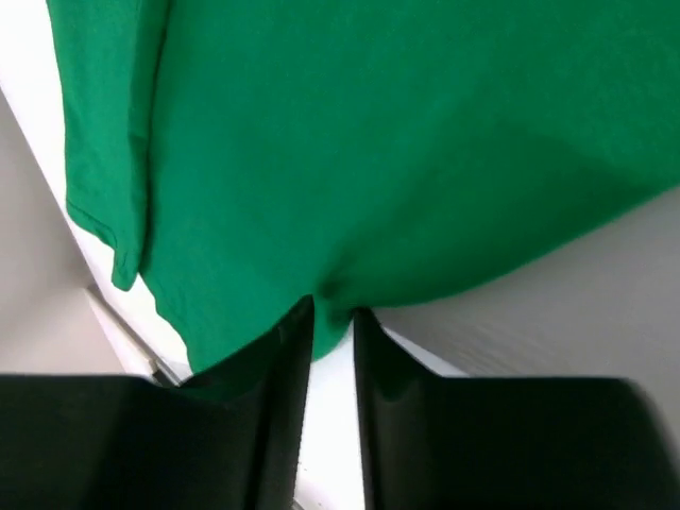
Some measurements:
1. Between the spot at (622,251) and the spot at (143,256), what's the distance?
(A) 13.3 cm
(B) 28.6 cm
B
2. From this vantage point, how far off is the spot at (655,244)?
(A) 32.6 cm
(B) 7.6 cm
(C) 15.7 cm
B
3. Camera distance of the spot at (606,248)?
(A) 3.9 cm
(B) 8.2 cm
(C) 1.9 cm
B
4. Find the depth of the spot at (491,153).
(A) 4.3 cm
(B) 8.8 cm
B
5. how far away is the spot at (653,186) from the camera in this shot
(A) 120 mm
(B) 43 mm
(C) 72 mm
C
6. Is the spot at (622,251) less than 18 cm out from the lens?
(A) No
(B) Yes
B
